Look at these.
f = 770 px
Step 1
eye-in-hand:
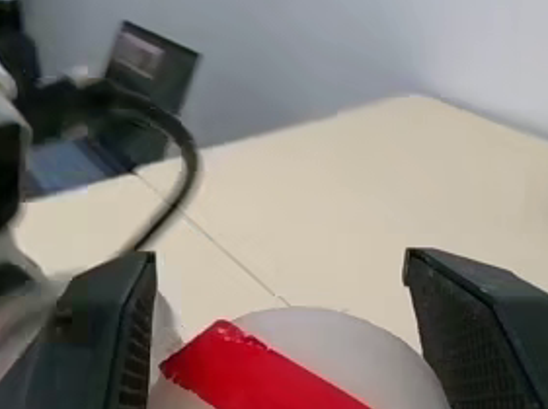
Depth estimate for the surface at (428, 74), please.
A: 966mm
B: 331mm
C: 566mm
A
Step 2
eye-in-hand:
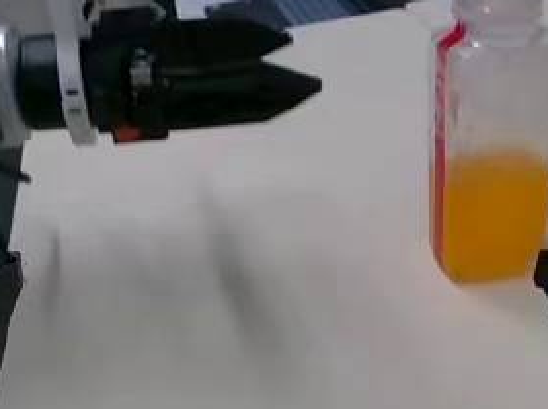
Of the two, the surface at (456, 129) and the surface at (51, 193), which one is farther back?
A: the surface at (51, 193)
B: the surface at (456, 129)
A
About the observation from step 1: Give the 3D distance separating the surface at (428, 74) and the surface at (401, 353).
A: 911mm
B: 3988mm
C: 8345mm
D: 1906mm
A
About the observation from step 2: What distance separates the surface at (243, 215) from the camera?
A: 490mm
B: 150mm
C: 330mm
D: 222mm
A
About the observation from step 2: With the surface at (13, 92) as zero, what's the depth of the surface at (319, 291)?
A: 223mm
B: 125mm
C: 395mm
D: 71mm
D
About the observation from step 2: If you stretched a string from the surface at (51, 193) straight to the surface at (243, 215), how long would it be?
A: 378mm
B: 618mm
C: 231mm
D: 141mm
D
